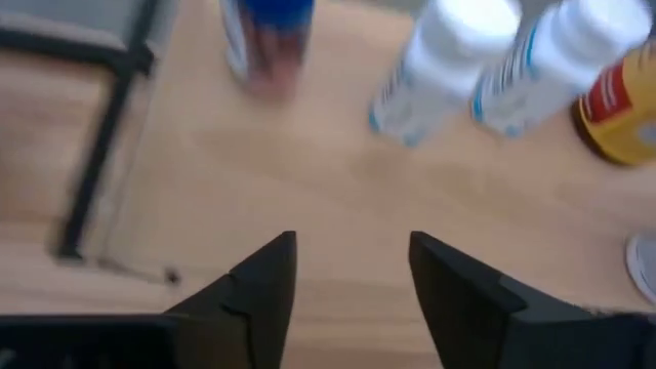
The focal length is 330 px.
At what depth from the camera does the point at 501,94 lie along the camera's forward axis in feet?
0.647

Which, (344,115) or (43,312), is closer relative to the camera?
(344,115)

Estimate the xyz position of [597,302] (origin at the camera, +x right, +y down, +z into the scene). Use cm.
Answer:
(16.6, 7.1, 20.1)

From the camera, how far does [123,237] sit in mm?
161

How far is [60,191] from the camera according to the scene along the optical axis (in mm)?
301

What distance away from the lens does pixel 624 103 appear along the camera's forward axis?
0.679 ft

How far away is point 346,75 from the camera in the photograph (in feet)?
0.721

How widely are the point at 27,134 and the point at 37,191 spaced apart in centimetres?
5.7

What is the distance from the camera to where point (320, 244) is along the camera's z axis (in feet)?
0.586

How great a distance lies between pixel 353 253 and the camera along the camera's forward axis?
180mm

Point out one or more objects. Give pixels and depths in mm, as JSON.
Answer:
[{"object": "amber yellow-capped bottle", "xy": [620, 103], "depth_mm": 209}, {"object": "blue bottle", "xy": [269, 37], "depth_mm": 152}]

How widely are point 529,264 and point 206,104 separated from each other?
0.215 m

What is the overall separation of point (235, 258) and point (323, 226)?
0.160ft

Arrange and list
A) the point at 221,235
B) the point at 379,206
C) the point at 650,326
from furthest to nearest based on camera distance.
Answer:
1. the point at 379,206
2. the point at 221,235
3. the point at 650,326

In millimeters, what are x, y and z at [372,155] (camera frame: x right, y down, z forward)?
(29, -19, 202)

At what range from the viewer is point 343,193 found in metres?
0.190

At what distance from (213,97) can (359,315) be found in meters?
0.146

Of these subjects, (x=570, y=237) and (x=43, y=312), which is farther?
(x=43, y=312)
